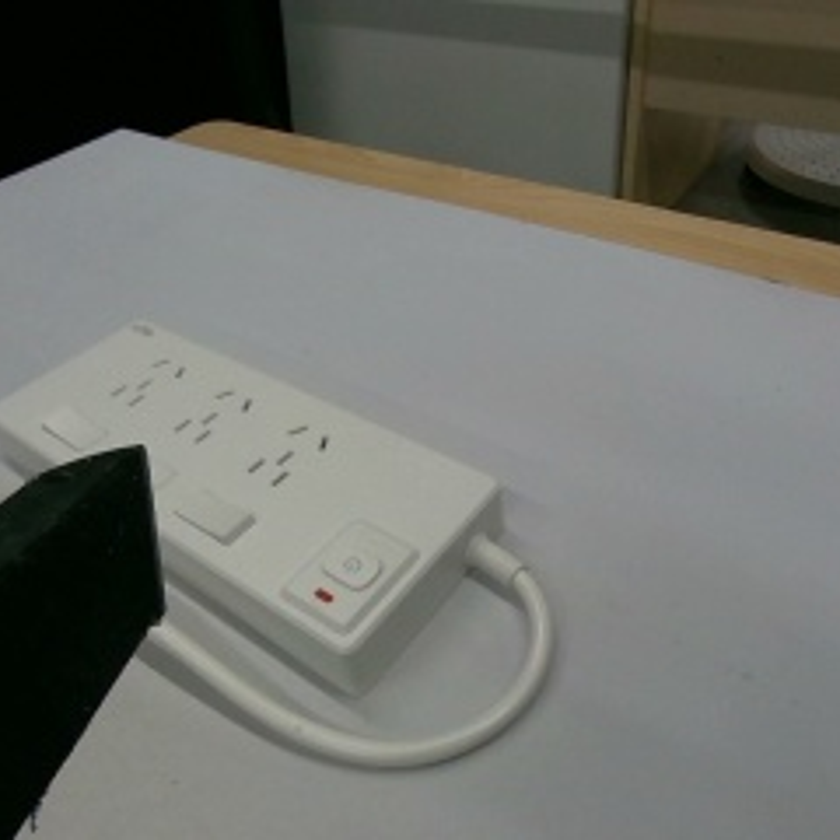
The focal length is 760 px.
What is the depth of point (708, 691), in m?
0.232
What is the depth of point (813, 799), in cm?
20.5
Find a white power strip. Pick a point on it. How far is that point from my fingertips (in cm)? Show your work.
Where the fingertips would meet: pixel (506, 463), depth ≈ 11.2 cm
White power strip: pixel (327, 526), depth ≈ 26.1 cm
Forward = object depth − fingertip depth = 26.1 − 11.2 = 14.9 cm
Right of the fingertips ≈ -5.0 cm
Down from the fingertips ≈ 3.0 cm
Straight-line distance = √(forward² + right² + down²) = √(14.9² + (-5.0)² + 3.0²) = 16.0 cm
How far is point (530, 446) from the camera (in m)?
0.321
